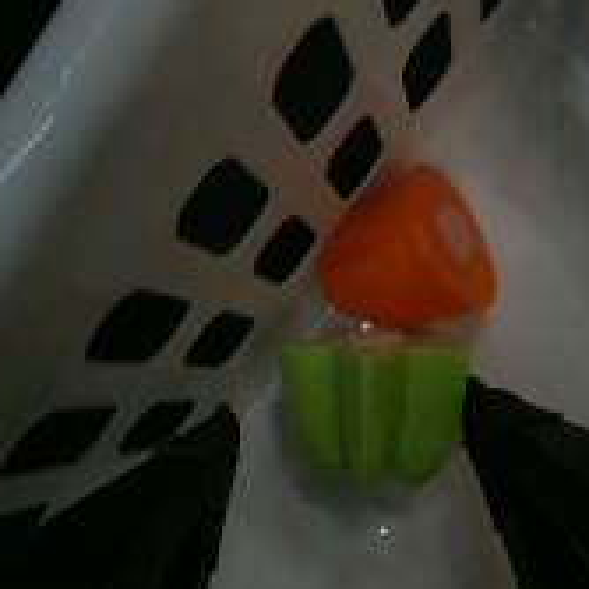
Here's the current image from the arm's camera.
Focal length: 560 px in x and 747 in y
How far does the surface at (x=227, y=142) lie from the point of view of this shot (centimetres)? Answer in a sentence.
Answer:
Along the camera's viewing axis, the surface at (x=227, y=142) is 9.6 centimeters out.
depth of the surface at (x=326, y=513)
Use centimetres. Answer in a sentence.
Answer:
The surface at (x=326, y=513) lies at roughly 17.3 centimeters from the camera.
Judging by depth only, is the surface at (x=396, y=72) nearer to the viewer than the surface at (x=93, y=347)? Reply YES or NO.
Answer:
NO
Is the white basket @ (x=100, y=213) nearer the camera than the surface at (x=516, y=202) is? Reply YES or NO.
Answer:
YES
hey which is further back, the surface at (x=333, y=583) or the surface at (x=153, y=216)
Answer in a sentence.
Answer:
Comparing the surface at (x=153, y=216) and the surface at (x=333, y=583), the more distant object is the surface at (x=333, y=583).
